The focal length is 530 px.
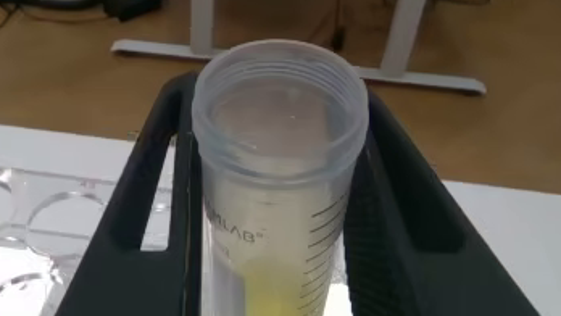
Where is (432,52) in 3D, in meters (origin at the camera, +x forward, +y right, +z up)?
(1.864, 0.527, 0.371)

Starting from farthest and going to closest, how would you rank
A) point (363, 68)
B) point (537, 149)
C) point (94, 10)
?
point (94, 10), point (363, 68), point (537, 149)

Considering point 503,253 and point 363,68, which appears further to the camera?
point 363,68

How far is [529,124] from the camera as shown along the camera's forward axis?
1607 mm

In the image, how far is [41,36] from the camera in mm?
1679

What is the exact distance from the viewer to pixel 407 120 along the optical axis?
5.131ft

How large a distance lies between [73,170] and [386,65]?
143.4 cm

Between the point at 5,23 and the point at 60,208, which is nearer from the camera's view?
the point at 60,208

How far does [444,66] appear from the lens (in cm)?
179.8

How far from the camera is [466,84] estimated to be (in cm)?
167.4

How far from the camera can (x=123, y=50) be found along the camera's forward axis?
1.63 m

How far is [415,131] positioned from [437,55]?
0.45m

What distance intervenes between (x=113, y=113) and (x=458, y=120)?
1.00 metres

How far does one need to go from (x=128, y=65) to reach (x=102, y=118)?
0.27 m

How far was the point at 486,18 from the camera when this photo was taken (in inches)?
82.42

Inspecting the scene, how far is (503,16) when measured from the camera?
211.9cm

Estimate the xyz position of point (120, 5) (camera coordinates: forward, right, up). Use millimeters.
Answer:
(1780, -571, 541)

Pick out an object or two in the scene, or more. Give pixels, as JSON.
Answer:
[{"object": "tube", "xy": [279, 192]}]
